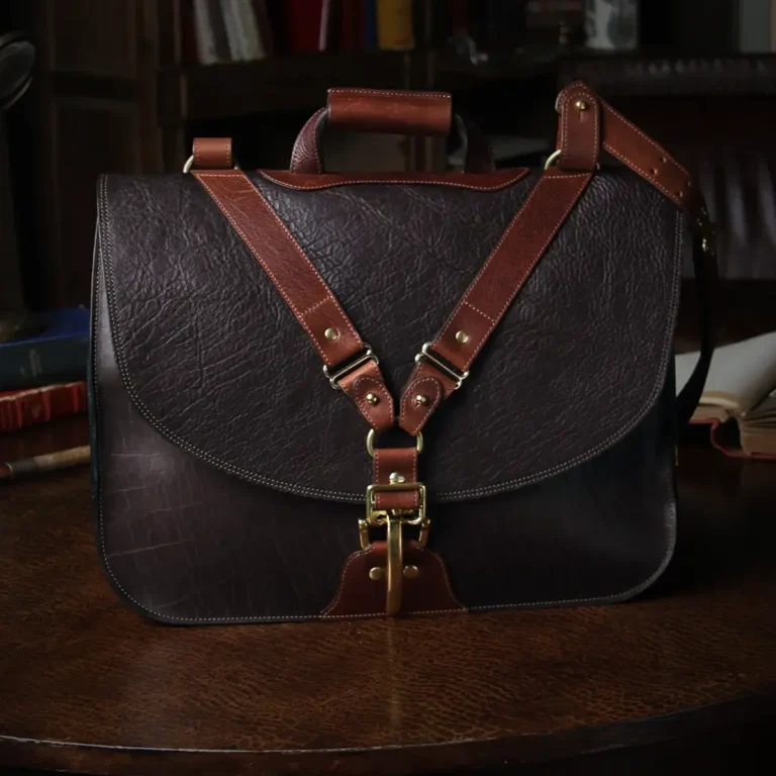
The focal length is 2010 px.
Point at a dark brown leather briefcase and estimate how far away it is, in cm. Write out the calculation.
Position in the image: (409, 386)
Edge pixels: (96, 442), (707, 280)
Size in the image = sqrt((707 - 96)^2 + (442 - 280)^2) = 632 px
Real size: about 46.5 cm
Distance from the camera = focal length * real size / size in the image = 2010 * 46.5 / 632 = 147.9 cm
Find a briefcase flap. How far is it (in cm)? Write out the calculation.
Position in the image: (398, 306)
Edge pixels: (111, 318), (673, 326)
Size in the image = sqrt((673 - 111)^2 + (326 - 318)^2) = 562 px
Real size: about 41.4 cm
Distance from the camera = focal length * real size / size in the image = 2010 * 41.4 / 562 = 148.1 cm
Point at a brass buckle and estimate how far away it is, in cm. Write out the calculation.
Position in the image: (394, 535)
Edge pixels: (391, 614), (396, 482)
Size in the image = sqrt((396 - 391)^2 + (614 - 482)^2) = 132 px
Real size: about 9.7 cm
Distance from the camera = focal length * real size / size in the image = 2010 * 9.7 / 132 = 147.7 cm
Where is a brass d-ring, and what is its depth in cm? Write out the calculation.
Position in the image: (373, 443)
Edge pixels: (367, 443), (422, 443)
Size in the image = 422 - 367 = 55 px
Real size: about 4.0 cm
Distance from the camera = focal length * real size / size in the image = 2010 * 4.0 / 55 = 146.2 cm
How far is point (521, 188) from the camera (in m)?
1.507
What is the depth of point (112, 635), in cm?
145.4
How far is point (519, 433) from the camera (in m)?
1.487
